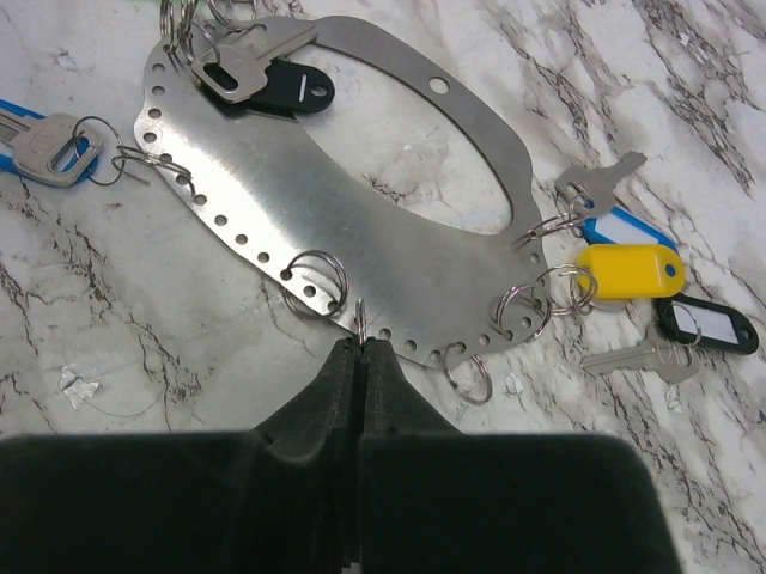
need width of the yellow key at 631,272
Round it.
roughly 2 centimetres
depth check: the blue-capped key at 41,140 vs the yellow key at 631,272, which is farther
I'd go with the yellow key.
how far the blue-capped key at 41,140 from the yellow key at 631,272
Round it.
They're about 22 centimetres apart.
